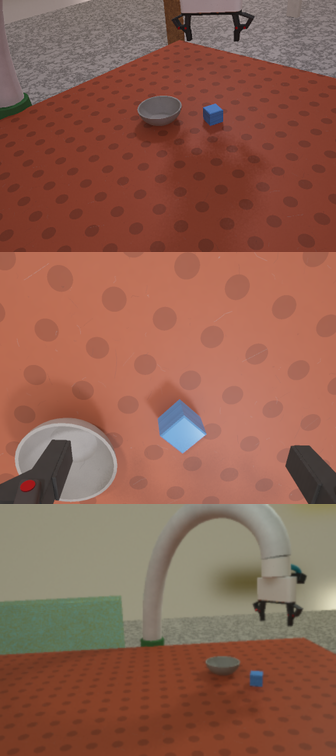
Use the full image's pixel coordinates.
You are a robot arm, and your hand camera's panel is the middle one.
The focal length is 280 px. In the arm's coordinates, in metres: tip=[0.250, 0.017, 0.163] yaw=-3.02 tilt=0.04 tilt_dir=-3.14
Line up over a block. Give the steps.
Block: pixel (181, 426)
Spot straight below the gripper: (156, 343)
Error right in the image: about 0.021 m
Error up in the image: about -0.066 m
Image right, in the arm's axes = (cos(yaw), sin(yaw)) = (cos(-3.02), sin(-3.02)) = (-0.993, -0.121)
Image up, in the arm's axes = (-sin(yaw), cos(yaw)) = (0.121, -0.993)
Move = error right * image right + error up * image up = 0.021 * (-0.993, -0.121) + (-0.066) * (0.121, -0.993) = (-0.029, 0.063) m
Goal = tip + move = (0.250, 0.017) + (-0.029, 0.063) = (0.221, 0.080) m
Distance to move = sqrt((-0.029)^2 + 0.063^2) = 0.069 m
Already lined up (within 0.02 m)? 0.069 >= 0.02, so no
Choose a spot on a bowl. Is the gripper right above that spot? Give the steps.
Bowl: pixel (86, 455)
Spot straight below the gripper: (156, 343)
Error right in the image: about -0.070 m
Error up in the image: about -0.119 m
Image right, in the arm's axes = (cos(yaw), sin(yaw)) = (cos(-3.02), sin(-3.02)) = (-0.993, -0.121)
Image up, in the arm's axes = (-sin(yaw), cos(yaw)) = (0.121, -0.993)
Move = error right * image right + error up * image up = -0.070 * (-0.993, -0.121) + (-0.119) * (0.121, -0.993) = (0.055, 0.127) m
Goal = tip + move = (0.250, 0.017) + (0.055, 0.127) = (0.305, 0.144) m
Distance to move = sqrt(0.055^2 + 0.127^2) = 0.138 m
Lined up (within 0.02 m)? 0.138 >= 0.02, so no
